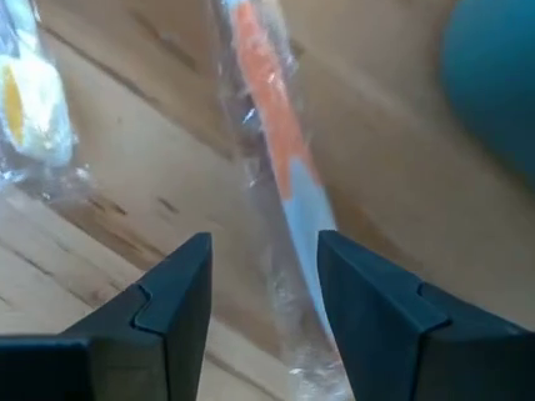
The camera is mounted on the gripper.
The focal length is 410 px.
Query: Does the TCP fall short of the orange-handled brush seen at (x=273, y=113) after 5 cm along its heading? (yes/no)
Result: no
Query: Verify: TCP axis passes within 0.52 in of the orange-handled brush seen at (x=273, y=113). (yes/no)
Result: no
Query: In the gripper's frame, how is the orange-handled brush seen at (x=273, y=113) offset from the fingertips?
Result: right: 0.2 cm, up: 2.8 cm, forward: 3.4 cm
